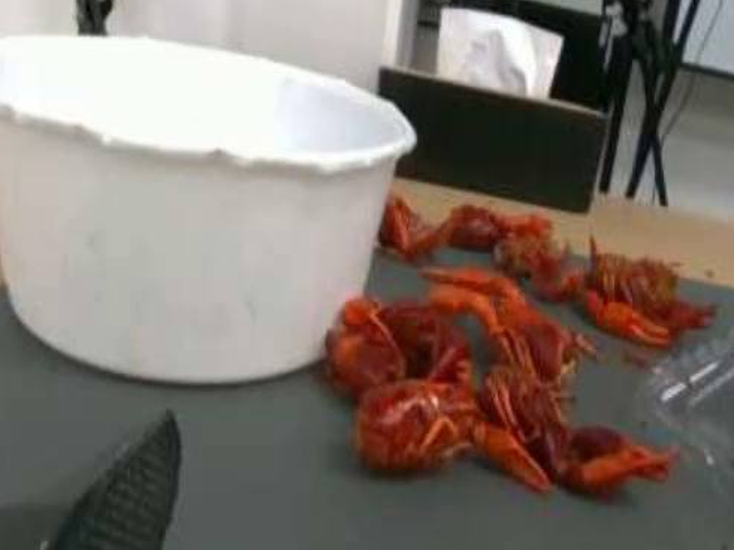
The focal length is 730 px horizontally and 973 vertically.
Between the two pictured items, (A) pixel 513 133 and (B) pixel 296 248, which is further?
(A) pixel 513 133

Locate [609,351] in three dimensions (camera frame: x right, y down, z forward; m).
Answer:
(0.152, 0.037, 0.448)

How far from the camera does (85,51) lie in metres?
0.454

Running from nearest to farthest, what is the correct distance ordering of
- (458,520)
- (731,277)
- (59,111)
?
(458,520), (59,111), (731,277)

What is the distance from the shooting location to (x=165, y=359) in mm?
334

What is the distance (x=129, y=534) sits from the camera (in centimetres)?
9.8

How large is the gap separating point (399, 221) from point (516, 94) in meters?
0.235

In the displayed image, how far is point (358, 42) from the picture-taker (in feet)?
2.592

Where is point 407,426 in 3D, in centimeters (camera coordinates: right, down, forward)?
(1.7, 4.7, 29.5)

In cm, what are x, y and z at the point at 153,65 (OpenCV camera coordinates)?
(-13.5, -9.9, 48.2)

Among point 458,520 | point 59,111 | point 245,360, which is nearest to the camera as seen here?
point 458,520

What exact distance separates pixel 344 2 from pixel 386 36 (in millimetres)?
51

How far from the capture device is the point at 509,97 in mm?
705

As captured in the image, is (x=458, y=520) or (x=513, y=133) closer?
(x=458, y=520)

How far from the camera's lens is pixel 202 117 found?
49.5 cm

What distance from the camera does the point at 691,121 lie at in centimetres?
284.3

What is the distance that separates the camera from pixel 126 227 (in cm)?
30.9

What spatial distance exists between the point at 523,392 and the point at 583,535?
5.9cm

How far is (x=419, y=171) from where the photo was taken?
73.2cm

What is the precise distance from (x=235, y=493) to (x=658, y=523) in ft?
0.581

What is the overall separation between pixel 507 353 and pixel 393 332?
0.064m

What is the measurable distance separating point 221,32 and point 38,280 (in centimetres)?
53.2

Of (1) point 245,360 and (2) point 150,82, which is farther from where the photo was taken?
(2) point 150,82
